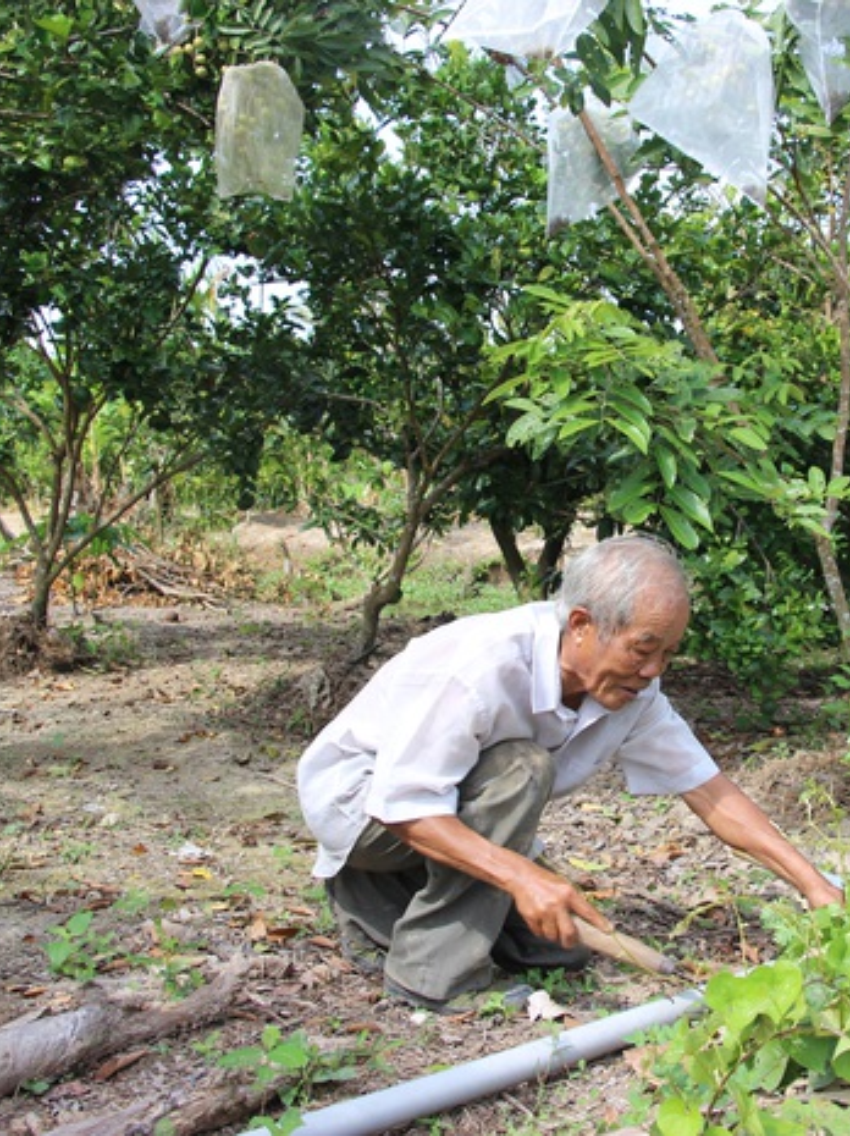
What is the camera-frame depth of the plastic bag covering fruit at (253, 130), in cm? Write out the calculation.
Edge pixels: (263, 60), (258, 195)
Physical size parallel to the image plane ~ 35.5 cm
Size in pixels = sqrt((263 - 258)**2 + (195 - 60)**2) = 135 px
Focal length ~ 1440 px
Distance from the camera = focal length * physical size / size in pixels = 1440 * 35.5 / 135 = 378.7 cm
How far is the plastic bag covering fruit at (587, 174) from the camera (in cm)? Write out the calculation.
Edge pixels: (591, 97), (591, 218)
Physical size parallel to the image plane ~ 34.3 cm
Size in pixels = 218 - 97 = 121 px
Distance from the camera = focal length * physical size / size in pixels = 1440 * 34.3 / 121 = 408.2 cm
